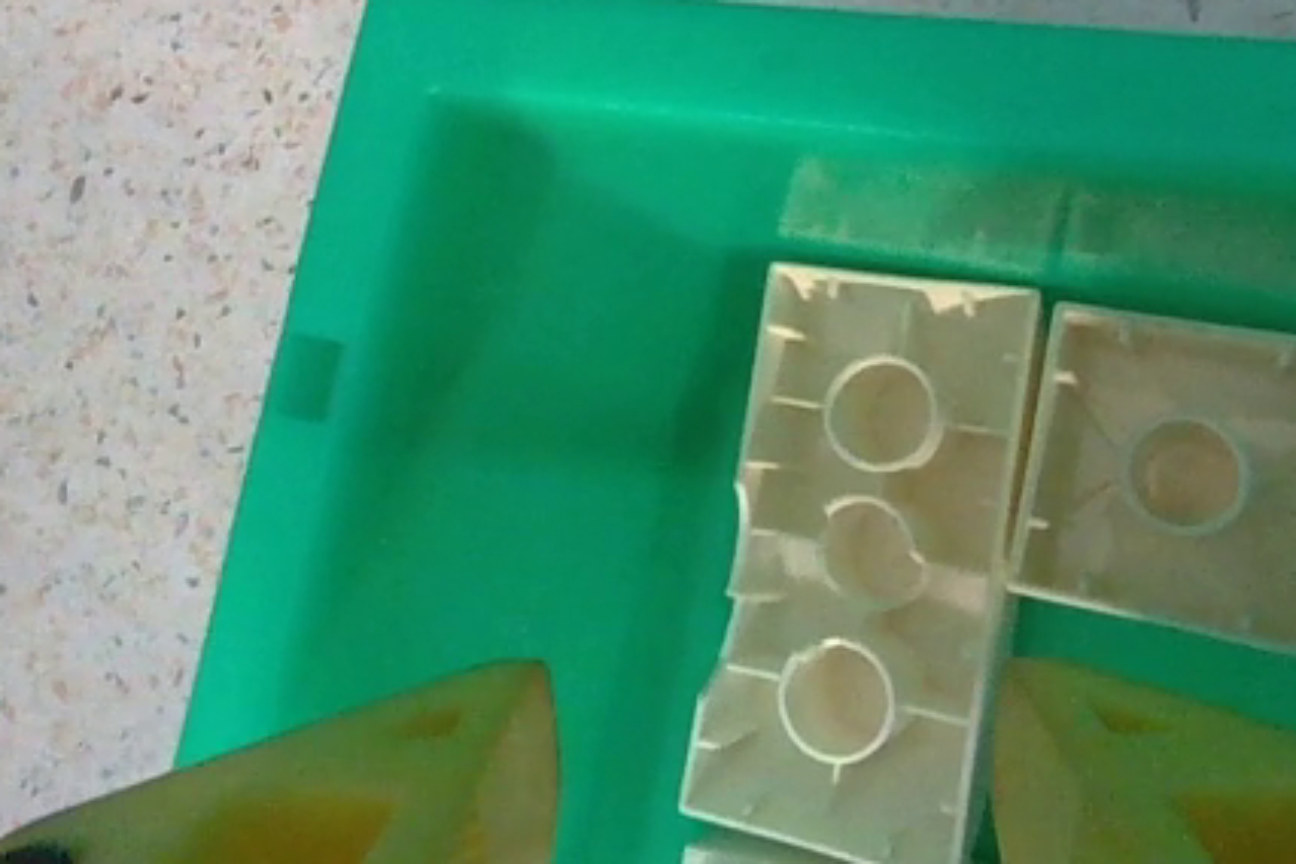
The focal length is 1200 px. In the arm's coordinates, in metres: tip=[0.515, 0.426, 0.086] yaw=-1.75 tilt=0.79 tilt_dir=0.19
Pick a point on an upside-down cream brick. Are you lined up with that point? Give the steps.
Upside-down cream brick: at (874, 558)
Going straight down, the gripper lands at: (899, 689)
Offset right in the picture ≈ -0.002 m
Offset up in the picture ≈ 0.014 m
Picture right, in the arm's axes = (cos(yaw), sin(yaw)) = (cos(-1.75), sin(-1.75)) = (-0.178, -0.984)
Picture up, in the arm's axes = (-sin(yaw), cos(yaw)) = (0.984, -0.178)
Move = offset right * picture right + offset up * picture up = -0.002 * (-0.178, -0.984) + 0.014 * (0.984, -0.178) = (0.014, -0.001) m
New position = tip + move = (0.515, 0.426) + (0.014, -0.001) = (0.529, 0.425) m
Length of the move = sqrt(0.014^2 + (-0.001)^2) = 0.014 m
Lined up (within 0.02 m)? 0.014 < 0.02, so yes
